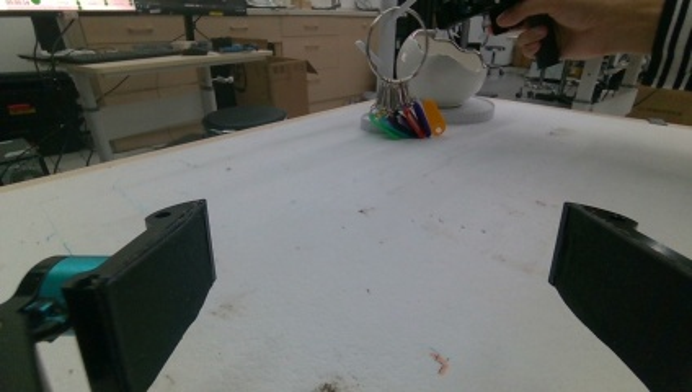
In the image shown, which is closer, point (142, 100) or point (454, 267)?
point (454, 267)

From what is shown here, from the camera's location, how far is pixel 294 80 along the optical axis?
2.366m

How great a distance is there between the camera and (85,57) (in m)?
1.265

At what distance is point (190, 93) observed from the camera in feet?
6.967

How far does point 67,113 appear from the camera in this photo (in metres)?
1.986

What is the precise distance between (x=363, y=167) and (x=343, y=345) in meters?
0.224

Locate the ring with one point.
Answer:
(395, 44)

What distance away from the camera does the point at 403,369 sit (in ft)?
0.495

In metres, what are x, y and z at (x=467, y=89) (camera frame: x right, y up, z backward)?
(0.175, 0.155, -0.510)

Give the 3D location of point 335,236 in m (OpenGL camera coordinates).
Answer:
(-0.008, -0.028, -0.246)

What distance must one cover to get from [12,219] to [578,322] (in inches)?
14.88

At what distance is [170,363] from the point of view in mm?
153

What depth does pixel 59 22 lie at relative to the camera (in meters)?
1.359

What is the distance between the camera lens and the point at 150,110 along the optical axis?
2.006 metres

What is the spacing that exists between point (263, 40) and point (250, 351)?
233.8 centimetres

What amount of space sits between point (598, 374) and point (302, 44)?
2819mm

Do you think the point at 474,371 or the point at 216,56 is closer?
the point at 474,371
